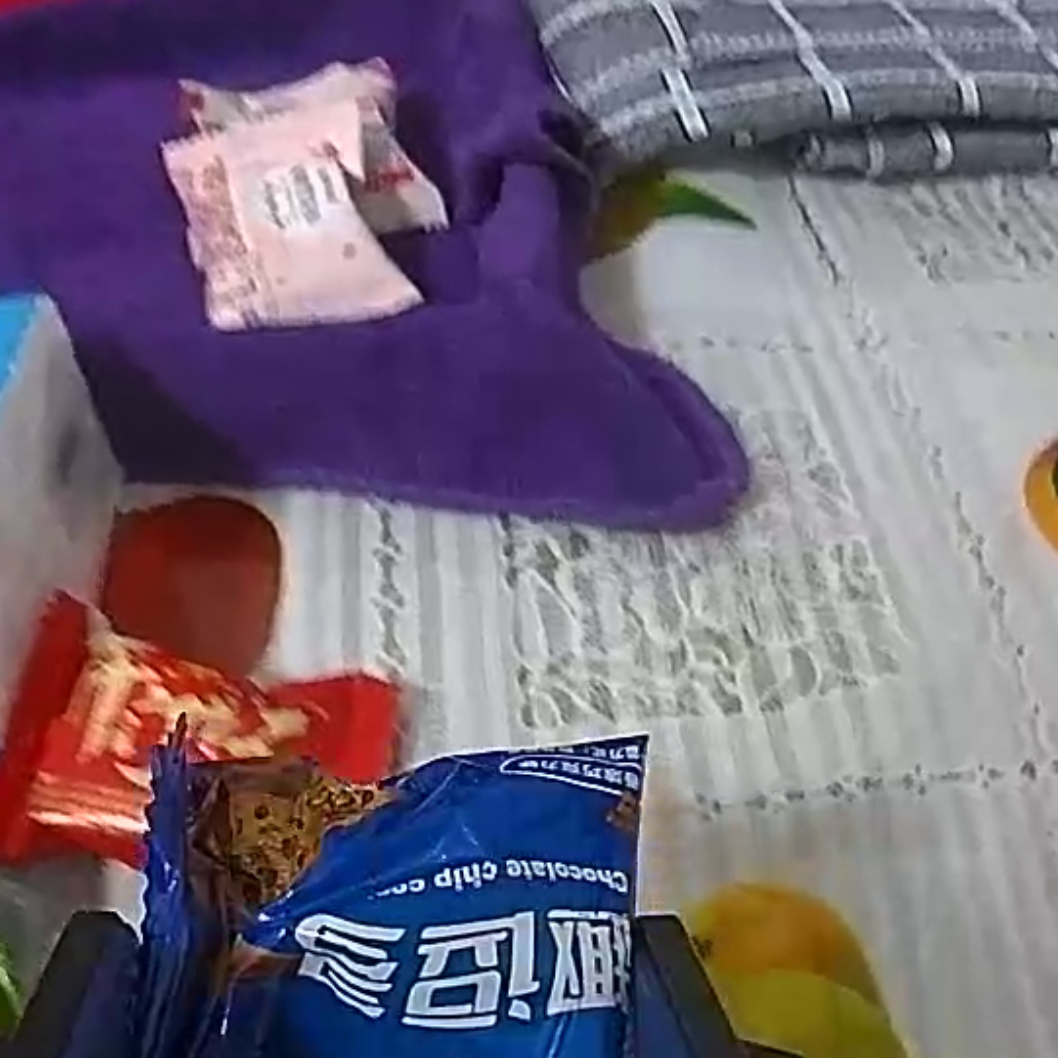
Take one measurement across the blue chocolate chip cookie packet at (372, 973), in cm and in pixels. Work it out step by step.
True span: about 4.6 cm
Opposite edges: (139, 969), (628, 978)
Span in pixels = sqrt((628 - 139)^2 + (978 - 969)^2) = 489 px
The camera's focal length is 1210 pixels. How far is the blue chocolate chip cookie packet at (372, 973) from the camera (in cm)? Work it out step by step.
Distance = focal length * true span / span in pixels = 1210 * 4.6 / 489 = 11.4 cm
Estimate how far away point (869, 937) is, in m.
0.187
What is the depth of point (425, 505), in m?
0.255
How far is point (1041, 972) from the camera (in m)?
0.177
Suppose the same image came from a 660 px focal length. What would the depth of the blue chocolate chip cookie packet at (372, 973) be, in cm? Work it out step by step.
Distance = focal length * true span / span in pixels = 660 * 4.6 / 489 = 6.2 cm
